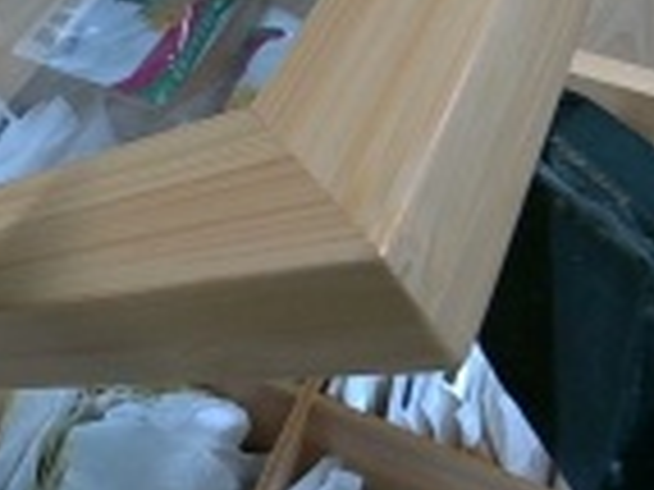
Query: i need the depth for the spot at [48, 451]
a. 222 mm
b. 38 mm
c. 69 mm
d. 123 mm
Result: a
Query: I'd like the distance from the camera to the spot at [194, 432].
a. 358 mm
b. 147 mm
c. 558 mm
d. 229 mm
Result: d
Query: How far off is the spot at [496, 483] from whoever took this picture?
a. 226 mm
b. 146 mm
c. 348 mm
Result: a
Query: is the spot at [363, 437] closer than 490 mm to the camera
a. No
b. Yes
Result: b
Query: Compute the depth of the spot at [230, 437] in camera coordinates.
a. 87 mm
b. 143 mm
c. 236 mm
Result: c
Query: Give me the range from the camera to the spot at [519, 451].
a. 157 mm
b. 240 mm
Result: b
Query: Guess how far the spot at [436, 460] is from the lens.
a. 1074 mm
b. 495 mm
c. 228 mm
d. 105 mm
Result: c
